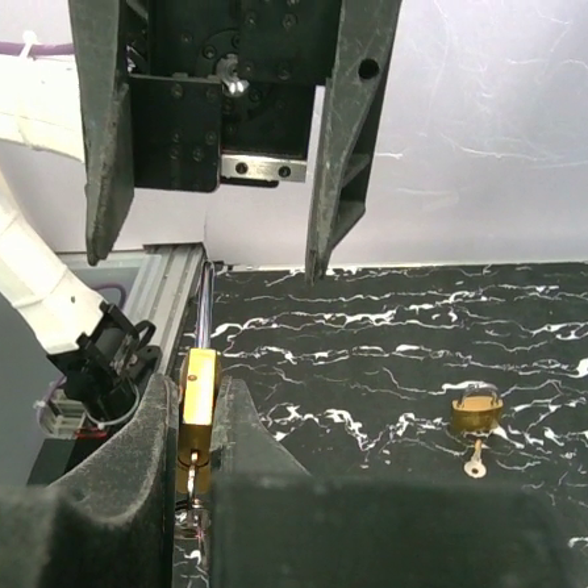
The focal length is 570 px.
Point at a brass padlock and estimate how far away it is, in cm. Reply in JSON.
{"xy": [475, 411], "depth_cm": 56.0}
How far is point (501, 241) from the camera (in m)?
0.778
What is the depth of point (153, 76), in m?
0.226
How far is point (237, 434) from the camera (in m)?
0.099
